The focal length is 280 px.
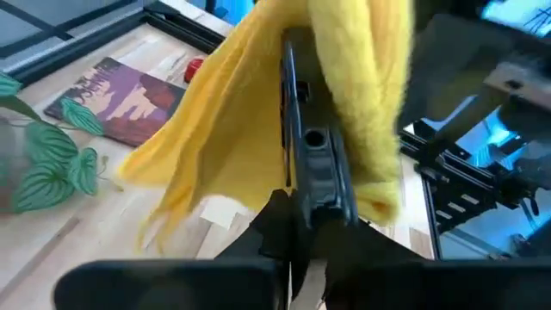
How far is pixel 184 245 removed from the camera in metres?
0.369

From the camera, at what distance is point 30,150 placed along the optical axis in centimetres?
29.6

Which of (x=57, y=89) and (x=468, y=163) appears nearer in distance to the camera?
(x=57, y=89)

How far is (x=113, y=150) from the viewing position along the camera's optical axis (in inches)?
16.39

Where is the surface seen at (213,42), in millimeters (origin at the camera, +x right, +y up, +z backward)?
(-161, 293, -703)

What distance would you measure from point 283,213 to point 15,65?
54.9 cm

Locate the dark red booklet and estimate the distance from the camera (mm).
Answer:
(120, 98), 475 mm

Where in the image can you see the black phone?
(312, 164)

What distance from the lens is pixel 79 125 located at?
335mm

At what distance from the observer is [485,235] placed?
6.397ft

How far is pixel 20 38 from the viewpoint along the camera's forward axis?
161.8cm

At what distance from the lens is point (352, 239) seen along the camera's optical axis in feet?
0.222

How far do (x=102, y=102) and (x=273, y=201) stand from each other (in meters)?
0.473

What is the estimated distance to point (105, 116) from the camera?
0.442 metres

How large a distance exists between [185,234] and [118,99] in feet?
0.877

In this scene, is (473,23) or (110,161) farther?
(110,161)

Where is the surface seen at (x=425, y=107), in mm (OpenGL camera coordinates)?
(84, 29, -156)

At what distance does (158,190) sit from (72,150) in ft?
0.384

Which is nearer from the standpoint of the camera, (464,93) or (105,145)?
(464,93)
